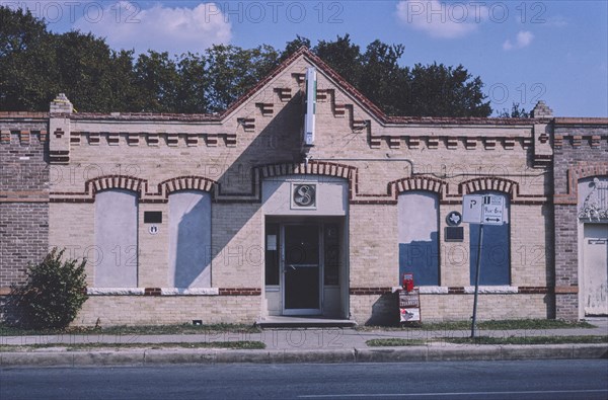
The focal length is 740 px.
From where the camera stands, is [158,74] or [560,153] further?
[158,74]

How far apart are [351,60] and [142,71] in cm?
1305

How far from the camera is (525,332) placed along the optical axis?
16.4 m

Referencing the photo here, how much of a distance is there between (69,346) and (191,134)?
577 centimetres

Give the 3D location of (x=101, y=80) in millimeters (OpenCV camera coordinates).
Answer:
(-10937, -6469, 40250)

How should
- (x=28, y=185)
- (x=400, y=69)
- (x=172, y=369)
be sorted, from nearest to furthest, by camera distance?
(x=172, y=369), (x=28, y=185), (x=400, y=69)

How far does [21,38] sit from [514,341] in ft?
120

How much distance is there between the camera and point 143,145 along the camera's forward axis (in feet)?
57.1

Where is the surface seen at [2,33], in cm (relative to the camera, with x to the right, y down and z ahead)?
(-1684, -928, 4156)

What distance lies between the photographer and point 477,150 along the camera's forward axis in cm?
1809

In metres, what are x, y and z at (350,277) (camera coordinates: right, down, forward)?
(1.09, 1.84, 17.58)

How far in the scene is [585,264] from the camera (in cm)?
1842

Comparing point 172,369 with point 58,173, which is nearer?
point 172,369

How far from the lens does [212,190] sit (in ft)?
57.0

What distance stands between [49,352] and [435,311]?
893 cm

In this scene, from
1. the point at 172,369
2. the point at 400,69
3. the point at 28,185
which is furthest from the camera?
the point at 400,69

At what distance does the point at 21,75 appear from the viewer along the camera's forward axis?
37.2m

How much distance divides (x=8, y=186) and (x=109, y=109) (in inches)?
931

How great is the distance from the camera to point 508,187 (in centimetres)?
1811

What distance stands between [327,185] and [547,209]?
5.47 meters

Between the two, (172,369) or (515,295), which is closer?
(172,369)

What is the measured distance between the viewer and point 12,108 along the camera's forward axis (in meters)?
37.5

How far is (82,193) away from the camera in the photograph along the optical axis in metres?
17.2
